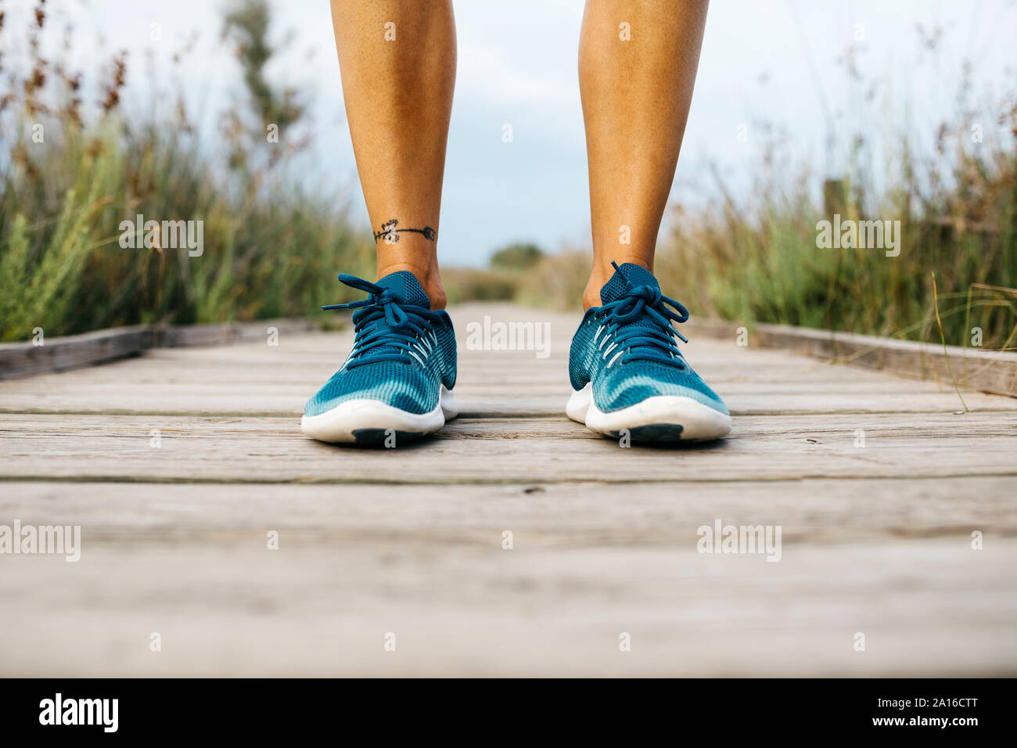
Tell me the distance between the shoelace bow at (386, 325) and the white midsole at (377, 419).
4.6 inches

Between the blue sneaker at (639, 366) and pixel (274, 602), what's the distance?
13.6 inches

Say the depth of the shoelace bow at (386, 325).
28.9 inches

